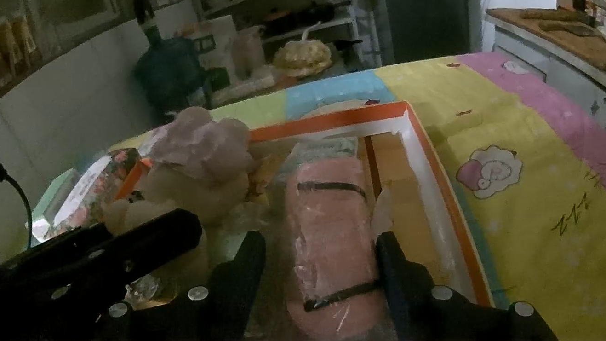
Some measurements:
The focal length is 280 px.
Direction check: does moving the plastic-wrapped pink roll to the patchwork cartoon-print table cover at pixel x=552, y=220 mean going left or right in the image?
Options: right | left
right
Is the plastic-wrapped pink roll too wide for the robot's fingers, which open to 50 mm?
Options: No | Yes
No
